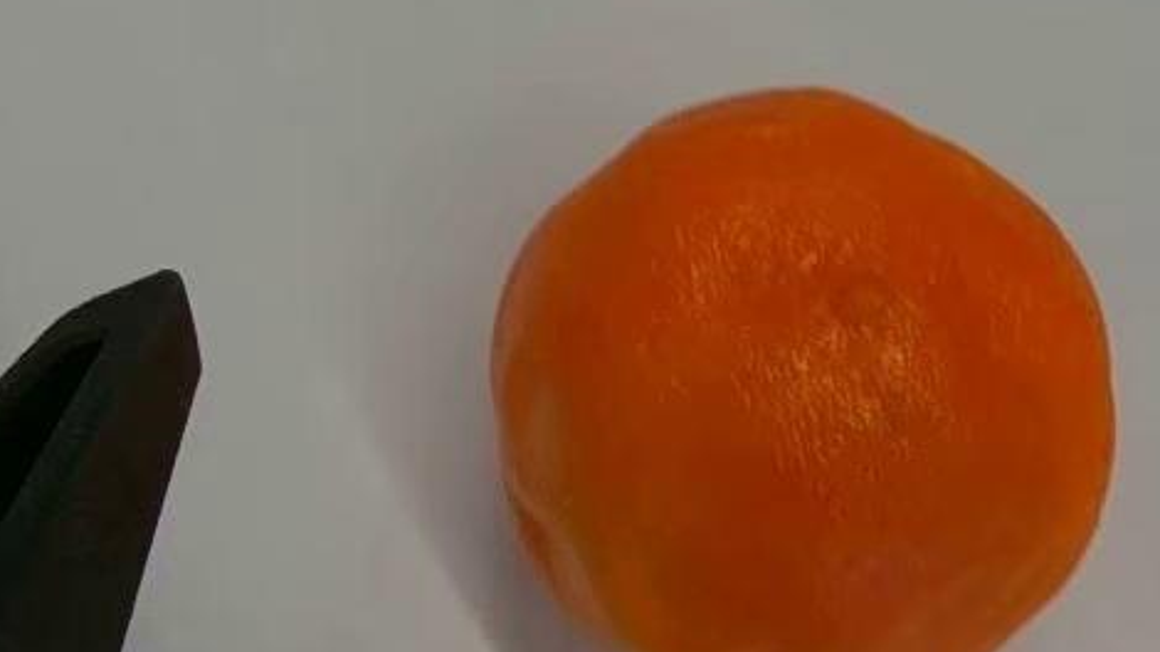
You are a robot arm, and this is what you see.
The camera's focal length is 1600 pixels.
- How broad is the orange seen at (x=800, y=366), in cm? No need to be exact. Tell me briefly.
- For the orange seen at (x=800, y=366), the width is 8 centimetres.
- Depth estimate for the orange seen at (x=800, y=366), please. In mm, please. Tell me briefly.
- The distance between the lens and the orange seen at (x=800, y=366) is 176 millimetres.
